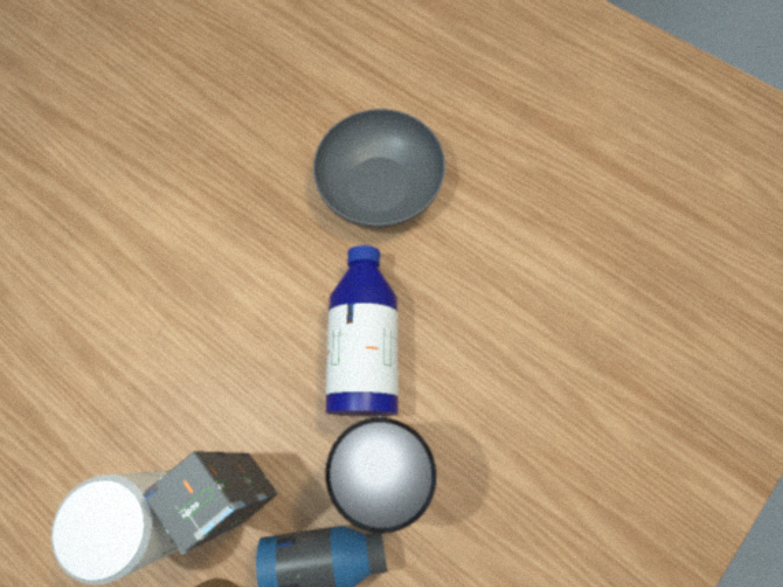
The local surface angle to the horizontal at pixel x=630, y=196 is 0°.
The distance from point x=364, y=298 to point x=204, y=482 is 188 millimetres.
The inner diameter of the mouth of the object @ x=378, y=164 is 122 millimetres.
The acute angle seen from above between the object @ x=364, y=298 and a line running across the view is 90°.
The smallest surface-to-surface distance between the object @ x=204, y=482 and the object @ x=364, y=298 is 76 millimetres.
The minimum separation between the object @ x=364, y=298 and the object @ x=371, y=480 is 8 millimetres.
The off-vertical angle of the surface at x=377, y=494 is 90°.
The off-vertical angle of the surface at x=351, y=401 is 75°.
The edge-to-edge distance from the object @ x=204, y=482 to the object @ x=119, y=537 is 7 millimetres.
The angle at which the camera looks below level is 71°.
